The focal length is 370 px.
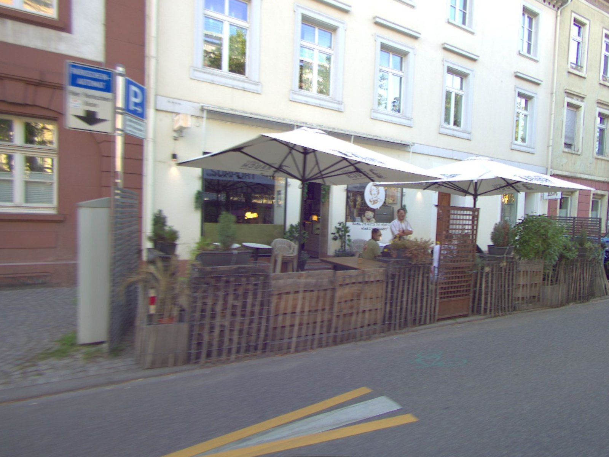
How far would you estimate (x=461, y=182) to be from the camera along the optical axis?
10309mm

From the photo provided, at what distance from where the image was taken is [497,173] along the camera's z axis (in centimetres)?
649

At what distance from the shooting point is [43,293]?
662 cm

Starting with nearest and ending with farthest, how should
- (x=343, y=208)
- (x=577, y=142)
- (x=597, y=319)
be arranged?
1. (x=597, y=319)
2. (x=343, y=208)
3. (x=577, y=142)

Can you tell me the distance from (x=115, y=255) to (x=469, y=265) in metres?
5.40

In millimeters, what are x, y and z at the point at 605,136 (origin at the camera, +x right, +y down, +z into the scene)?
(14123, -4138, 16947)

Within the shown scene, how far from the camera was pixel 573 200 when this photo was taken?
16.1m

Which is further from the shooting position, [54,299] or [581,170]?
[581,170]

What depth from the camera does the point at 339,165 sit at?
6.39 meters

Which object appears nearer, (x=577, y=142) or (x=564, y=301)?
(x=564, y=301)

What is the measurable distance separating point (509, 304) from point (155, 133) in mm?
7747

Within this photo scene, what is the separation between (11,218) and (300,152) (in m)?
5.24

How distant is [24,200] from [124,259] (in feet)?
11.8

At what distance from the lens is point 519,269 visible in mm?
7026

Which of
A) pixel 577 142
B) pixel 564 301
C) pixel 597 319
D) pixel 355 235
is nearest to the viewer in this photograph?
pixel 597 319

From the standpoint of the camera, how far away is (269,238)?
929cm

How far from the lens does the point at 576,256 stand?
788 centimetres

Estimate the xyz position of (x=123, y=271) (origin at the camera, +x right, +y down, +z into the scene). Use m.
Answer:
(-2.12, 0.49, 4.52)

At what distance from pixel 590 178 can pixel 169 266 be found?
759 inches

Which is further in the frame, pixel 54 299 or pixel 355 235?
pixel 355 235

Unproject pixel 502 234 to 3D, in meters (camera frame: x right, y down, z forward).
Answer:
(3.59, 0.09, 6.60)

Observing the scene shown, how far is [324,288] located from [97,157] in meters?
5.36

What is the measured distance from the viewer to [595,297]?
26.0ft
